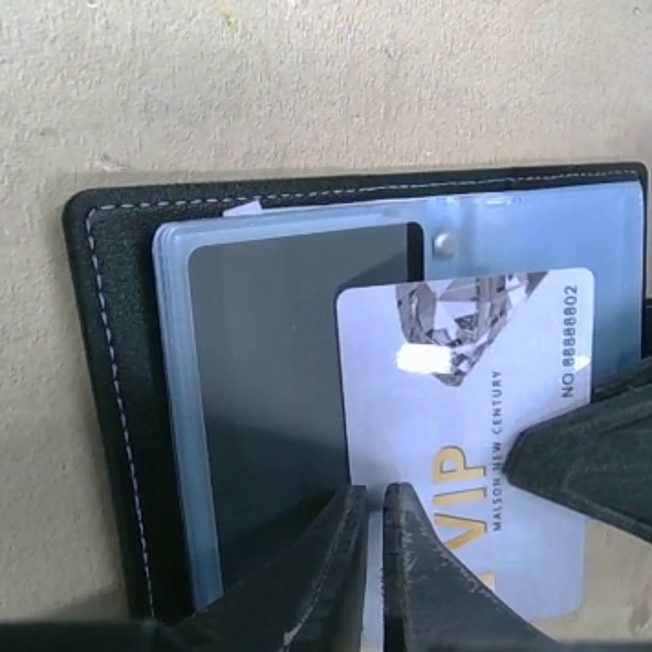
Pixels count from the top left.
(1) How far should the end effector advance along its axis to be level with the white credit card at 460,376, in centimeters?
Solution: roughly 2.1 cm
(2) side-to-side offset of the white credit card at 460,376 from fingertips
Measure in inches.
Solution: right by 0.7 in
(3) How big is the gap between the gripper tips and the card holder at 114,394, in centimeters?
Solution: roughly 5.6 cm
